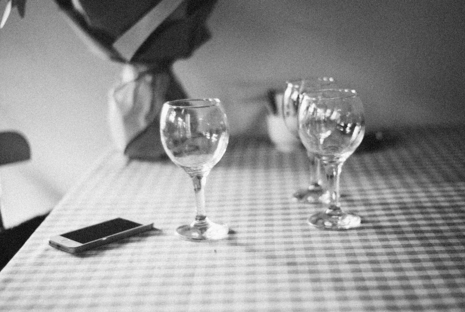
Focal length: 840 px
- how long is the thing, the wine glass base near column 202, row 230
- 5.7 cm
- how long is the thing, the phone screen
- 8.5 cm
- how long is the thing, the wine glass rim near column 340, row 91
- 6.0 cm
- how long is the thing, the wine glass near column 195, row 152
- 14.8 cm
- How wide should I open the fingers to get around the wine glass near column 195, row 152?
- 6.0 cm
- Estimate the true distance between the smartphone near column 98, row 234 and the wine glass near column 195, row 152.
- 13.4 cm
